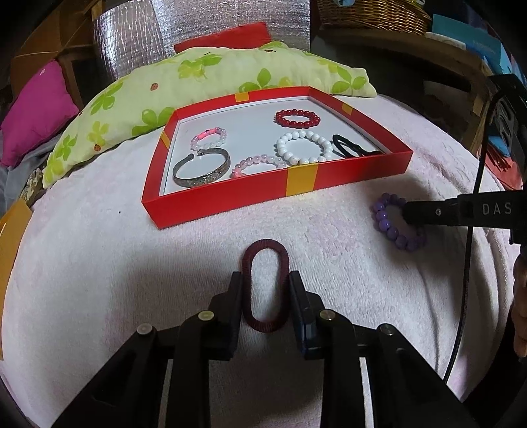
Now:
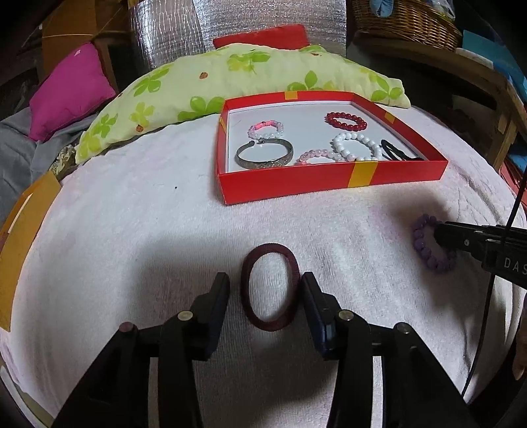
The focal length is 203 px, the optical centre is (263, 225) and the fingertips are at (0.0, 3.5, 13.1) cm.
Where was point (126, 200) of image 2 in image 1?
[80, 227]
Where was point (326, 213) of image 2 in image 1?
[257, 230]
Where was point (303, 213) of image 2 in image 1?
[233, 233]
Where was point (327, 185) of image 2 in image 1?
[261, 197]
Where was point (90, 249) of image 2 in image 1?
[53, 279]
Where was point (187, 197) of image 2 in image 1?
[129, 221]
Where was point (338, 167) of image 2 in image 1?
[272, 175]
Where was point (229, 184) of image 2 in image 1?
[157, 208]
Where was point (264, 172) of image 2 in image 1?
[191, 191]
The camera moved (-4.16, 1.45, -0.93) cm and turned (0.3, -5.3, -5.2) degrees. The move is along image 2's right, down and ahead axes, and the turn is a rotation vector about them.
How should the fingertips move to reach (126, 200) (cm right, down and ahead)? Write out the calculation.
Same point in image 1: (80, 227)
Lens distortion: too large to triangulate
Depth by eye ≈ 20.0 cm
Right of the camera ≈ -16.4 cm
Down from the camera ≈ -3.1 cm
Offset = (right, down, depth) − fingertips = (-16.4, -3.1, 20.0) − (0.0, 3.5, 13.1) = (-16.4, -6.6, 6.9) cm
Would the fingertips close on that exact spot? no
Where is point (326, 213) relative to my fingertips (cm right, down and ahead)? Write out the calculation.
Same point in image 1: (257, 230)
Lens distortion: small
Corrected for the turn = (257, 230) rotated by (-0.3, 5.3, 5.2) degrees = (275, 231)
Shift in x = 275 − 326 = -51 px
Pixels from centre = 275 − 263 = 12 px
Depth = (focal length × move right − pixels from centre × move ahead) ÷ shift = (203 × (-4.16) − 12 × (-0.93)) ÷ (-51) = (-844.48 − (-11.16)) ÷ (-51) = -833.32 ÷ (-51) = 16.3 cm
Right of the camera ≈ 5.3 cm
Down from the camera ≈ -1.1 cm
Offset = (right, down, depth) − fingertips = (5.3, -1.1, 16.3) − (0.0, 3.5, 13.1) = (5.3, -4.6, 3.2) cm
Would the fingertips close on that exact spot? no
